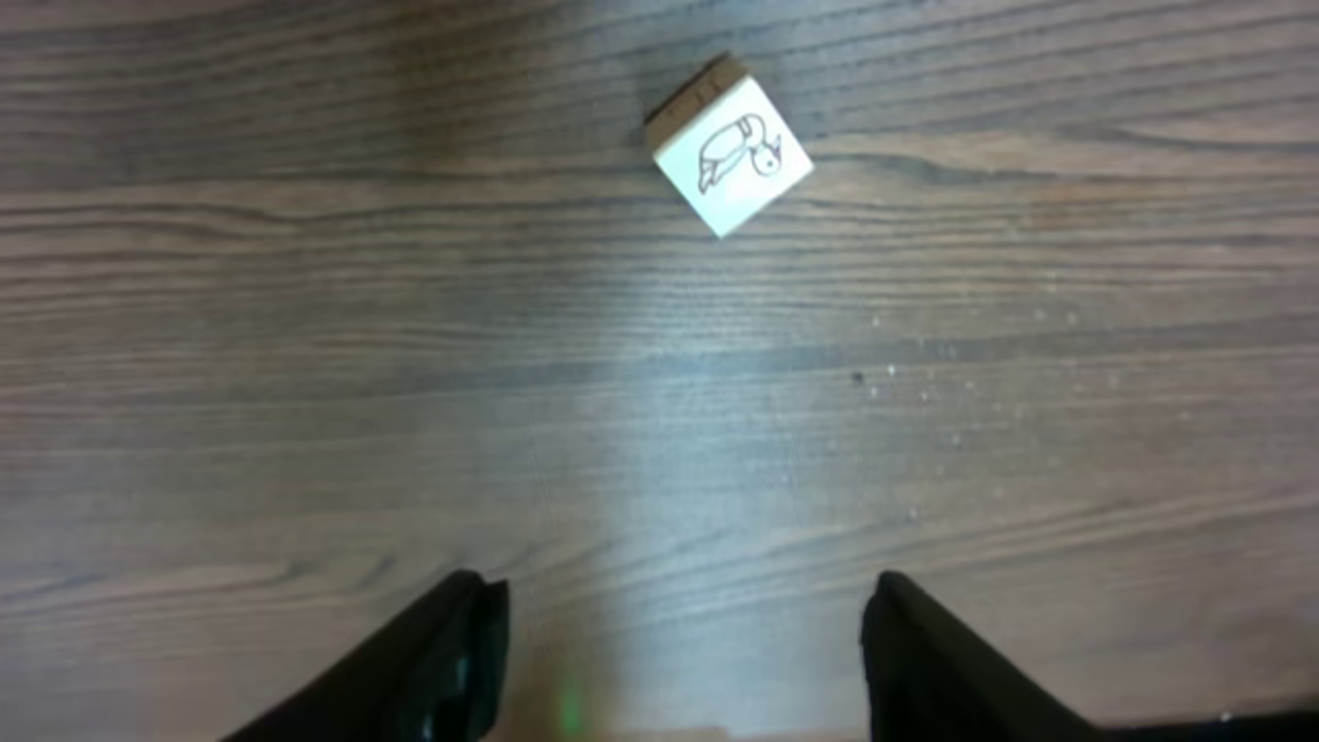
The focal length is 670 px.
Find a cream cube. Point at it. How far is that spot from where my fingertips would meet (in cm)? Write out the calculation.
Where the fingertips would meet: at (654, 609), depth ≈ 9.5 cm
Cream cube: at (726, 147), depth ≈ 16.8 cm
Ahead = object depth - fingertip depth = 16.8 - 9.5 = 7.3 cm
Right of the fingertips ≈ 1.7 cm
Down from the fingertips ≈ -9.0 cm
Straight-line distance = √(ahead² + right² + down²) = √(7.3² + 1.7² + (-9.0)²) = 11.7 cm
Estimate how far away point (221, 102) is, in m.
0.181
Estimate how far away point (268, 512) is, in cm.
26.5
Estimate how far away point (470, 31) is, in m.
0.176
